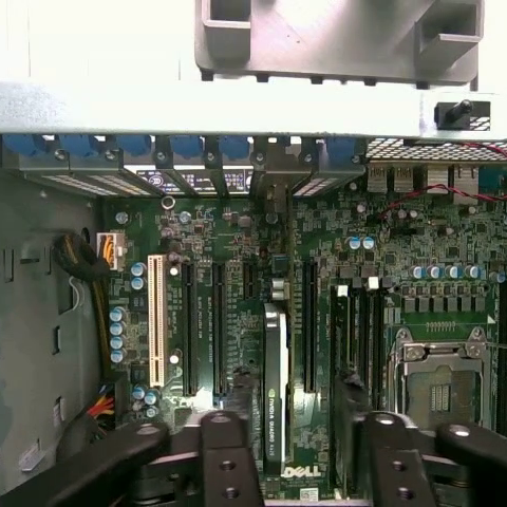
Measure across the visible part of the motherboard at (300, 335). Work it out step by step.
Physical size ≈ 27.4 cm
Edges: (111, 345), (502, 326)
Size in the image = sqrt((502 - 111)^2 + (345 - 326)^2) = 391 px
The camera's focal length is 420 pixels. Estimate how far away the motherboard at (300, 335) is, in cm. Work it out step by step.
Distance from the camera = focal length * physical size / size in the image = 420 * 27.4 / 391 = 29.4 cm
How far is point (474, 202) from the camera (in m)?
0.264
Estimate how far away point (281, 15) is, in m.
0.293
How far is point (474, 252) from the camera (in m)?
0.296
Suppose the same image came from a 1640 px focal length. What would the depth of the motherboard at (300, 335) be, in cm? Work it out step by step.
Distance from the camera = focal length * physical size / size in the image = 1640 * 27.4 / 391 = 114.9 cm
